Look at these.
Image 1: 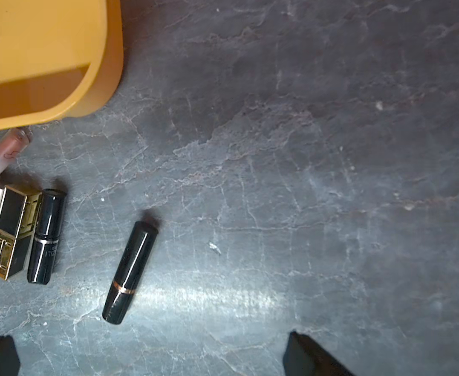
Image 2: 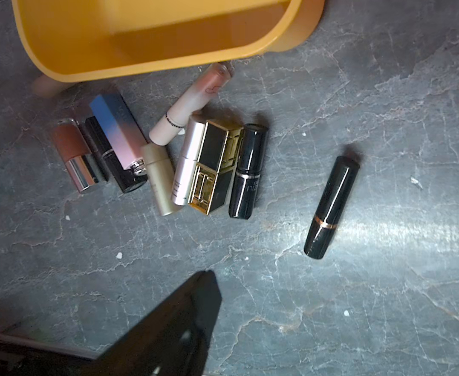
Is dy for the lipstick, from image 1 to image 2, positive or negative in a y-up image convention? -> positive
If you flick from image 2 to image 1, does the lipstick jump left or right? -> left
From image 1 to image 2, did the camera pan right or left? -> left
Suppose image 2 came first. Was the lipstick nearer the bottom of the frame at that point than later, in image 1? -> no
